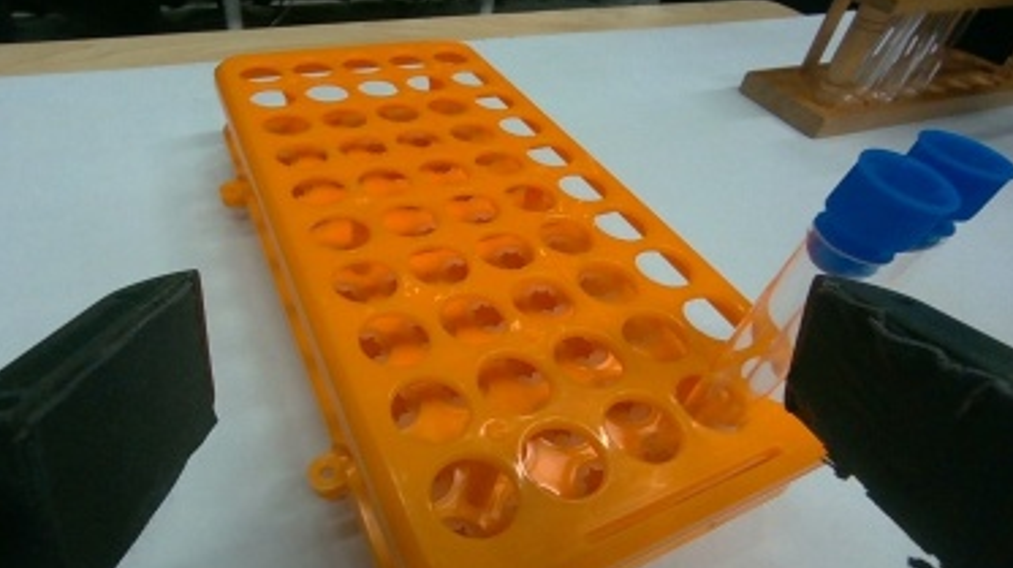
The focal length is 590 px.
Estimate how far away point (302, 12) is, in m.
2.00
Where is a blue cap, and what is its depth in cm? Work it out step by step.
Pixel: (892, 197)
Edge pixels: (838, 187), (912, 246)
Apparent size = sqrt((912 - 838)^2 + (246 - 187)^2) = 95 px
Real size ≈ 1.5 cm
Distance from the camera = focal length * real size / apparent size = 590 * 1.5 / 95 = 9.3 cm
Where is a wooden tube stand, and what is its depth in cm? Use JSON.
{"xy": [799, 91], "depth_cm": 38.4}
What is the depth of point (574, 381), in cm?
14.8
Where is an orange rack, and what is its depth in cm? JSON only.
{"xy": [509, 311], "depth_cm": 16.2}
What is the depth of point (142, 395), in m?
0.07
